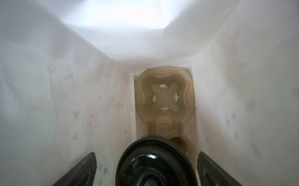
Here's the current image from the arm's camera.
the point at (133, 26) camera range:
7.2 cm
the point at (93, 14) camera distance:
6.1 cm
depth to the point at (103, 13):
6.2 cm
true distance the point at (211, 160) to the point at (84, 161):
9.5 cm
3D distance between the point at (93, 14) and the point at (103, 13):
0.6 cm
the point at (211, 160) observed depth:
7.8 cm
the point at (239, 180) depth value:
8.4 cm
the point at (84, 161) camera depth:
7.8 cm
